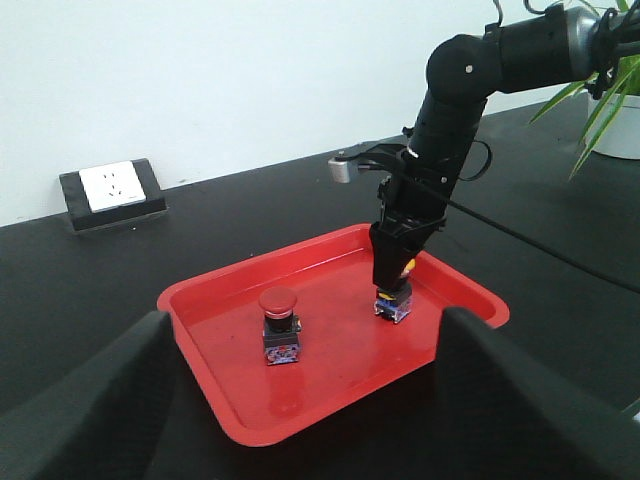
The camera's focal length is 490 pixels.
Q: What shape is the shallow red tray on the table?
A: It is a rectangle with rounded corners.
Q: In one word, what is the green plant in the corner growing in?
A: Pot
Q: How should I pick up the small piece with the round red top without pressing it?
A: Grip its lower body from the sides.
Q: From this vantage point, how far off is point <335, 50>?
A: 99.0 cm
